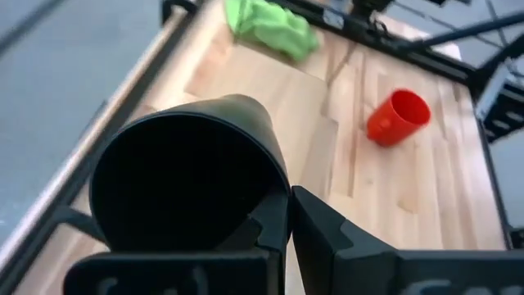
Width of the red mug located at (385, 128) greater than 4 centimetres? yes
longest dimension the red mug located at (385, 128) 12.0 centimetres
